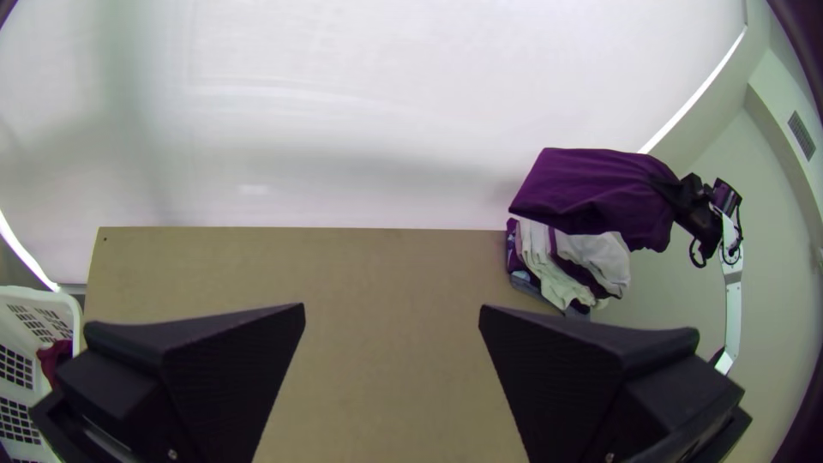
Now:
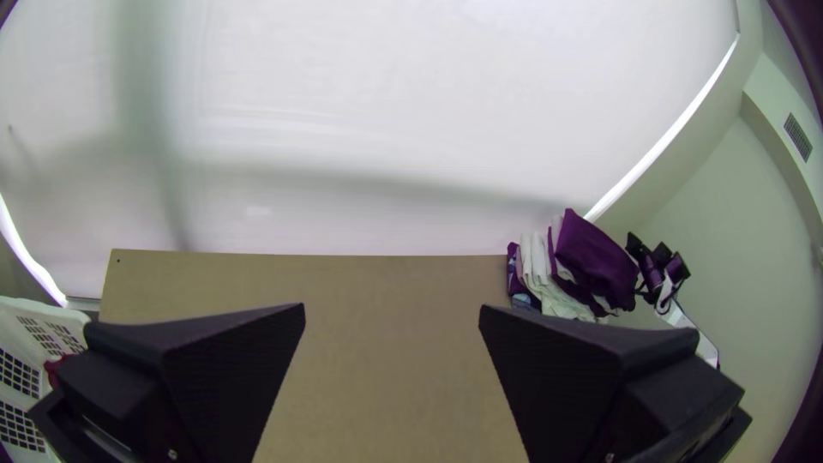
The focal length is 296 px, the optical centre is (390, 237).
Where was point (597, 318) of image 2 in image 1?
[597, 300]
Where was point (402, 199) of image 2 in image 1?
[398, 172]
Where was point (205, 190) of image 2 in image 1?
[193, 165]
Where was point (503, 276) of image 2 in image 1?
[502, 253]
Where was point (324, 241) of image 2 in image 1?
[317, 216]
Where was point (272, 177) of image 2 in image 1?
[262, 150]
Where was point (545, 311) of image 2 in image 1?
[544, 291]
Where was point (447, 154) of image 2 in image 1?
[445, 126]
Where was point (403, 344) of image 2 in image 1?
[399, 323]
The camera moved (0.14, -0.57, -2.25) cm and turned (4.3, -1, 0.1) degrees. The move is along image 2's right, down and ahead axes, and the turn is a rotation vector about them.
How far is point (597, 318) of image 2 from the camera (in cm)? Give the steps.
Same point in image 1: (597, 300)
Lens distortion: too large to triangulate
Depth ≈ 62.9 cm
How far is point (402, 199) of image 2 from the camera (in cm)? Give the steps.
Same point in image 1: (398, 172)
Lens distortion: small
With the camera's turn undone = (398, 172) rotated by (-4.3, 1, -0.1) degrees = (403, 195)
Parallax in y = 195 - 199 = -4 px, too small to triangulate
Depth ≈ 58.2 cm
